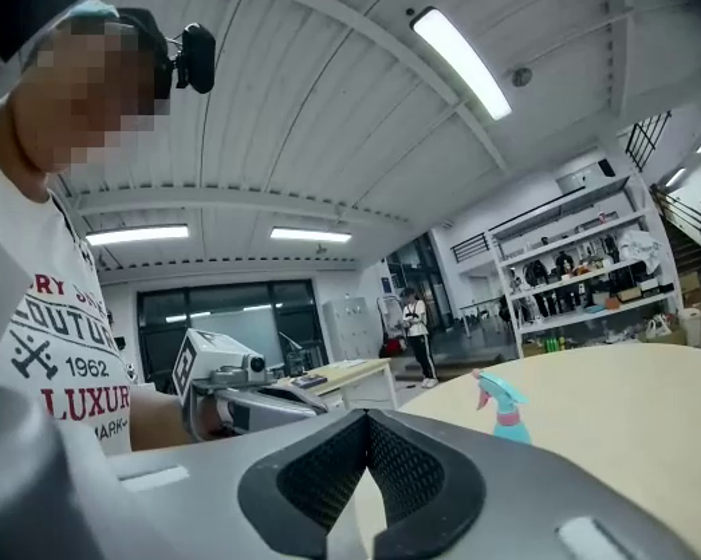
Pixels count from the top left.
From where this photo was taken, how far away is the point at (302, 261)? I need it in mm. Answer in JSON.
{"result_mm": 4250}
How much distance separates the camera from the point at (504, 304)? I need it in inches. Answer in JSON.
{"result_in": 141.4}
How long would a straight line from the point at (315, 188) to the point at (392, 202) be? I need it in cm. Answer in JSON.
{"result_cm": 120.1}
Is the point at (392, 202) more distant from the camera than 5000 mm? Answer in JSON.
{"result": false}
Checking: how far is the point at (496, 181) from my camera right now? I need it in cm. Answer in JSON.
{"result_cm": 238.5}
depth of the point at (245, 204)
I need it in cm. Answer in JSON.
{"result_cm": 206.0}
